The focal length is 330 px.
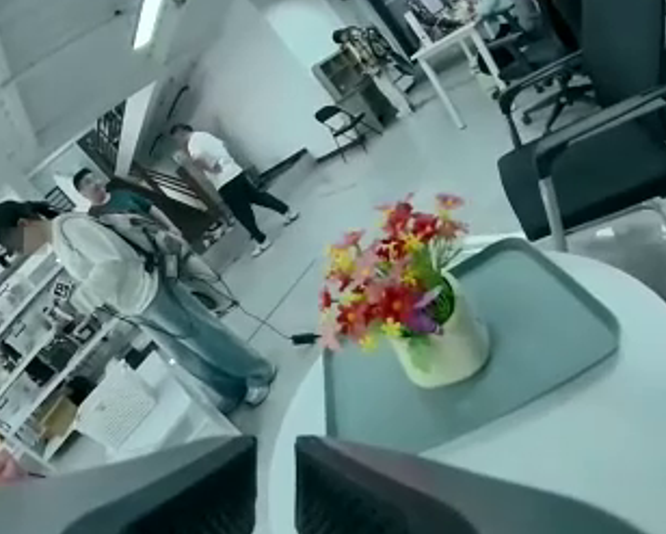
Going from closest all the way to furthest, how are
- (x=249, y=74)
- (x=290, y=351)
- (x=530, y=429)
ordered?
(x=530, y=429), (x=290, y=351), (x=249, y=74)

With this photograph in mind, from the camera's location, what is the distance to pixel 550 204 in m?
0.714

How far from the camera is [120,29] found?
2.350m

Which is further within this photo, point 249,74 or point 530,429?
point 249,74

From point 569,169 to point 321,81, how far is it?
405.0 cm

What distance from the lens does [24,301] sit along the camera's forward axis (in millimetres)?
2451

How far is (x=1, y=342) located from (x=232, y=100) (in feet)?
15.241

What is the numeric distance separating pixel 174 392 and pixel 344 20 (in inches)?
212.73

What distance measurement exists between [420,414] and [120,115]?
19.307 feet

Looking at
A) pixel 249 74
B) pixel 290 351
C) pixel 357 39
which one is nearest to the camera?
pixel 290 351

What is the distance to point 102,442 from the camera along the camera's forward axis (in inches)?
42.33

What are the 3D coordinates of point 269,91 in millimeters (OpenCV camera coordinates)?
(-870, -2603, 4447)

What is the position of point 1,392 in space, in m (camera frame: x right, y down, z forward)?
(-3.380, 1.313, 2.183)

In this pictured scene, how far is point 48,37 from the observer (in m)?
1.706

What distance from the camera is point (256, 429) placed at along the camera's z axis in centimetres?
143.6

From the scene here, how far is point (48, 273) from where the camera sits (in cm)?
268.8

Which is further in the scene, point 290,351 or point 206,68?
point 206,68

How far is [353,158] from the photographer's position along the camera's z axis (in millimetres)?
4086

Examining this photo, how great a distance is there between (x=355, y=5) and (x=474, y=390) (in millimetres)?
5927

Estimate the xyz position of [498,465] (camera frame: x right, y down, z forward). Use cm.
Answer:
(15.3, 17.3, 25.5)

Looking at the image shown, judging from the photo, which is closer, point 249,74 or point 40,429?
point 40,429

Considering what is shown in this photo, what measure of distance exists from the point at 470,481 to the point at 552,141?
30.58 inches

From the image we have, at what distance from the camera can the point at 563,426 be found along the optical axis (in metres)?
0.247
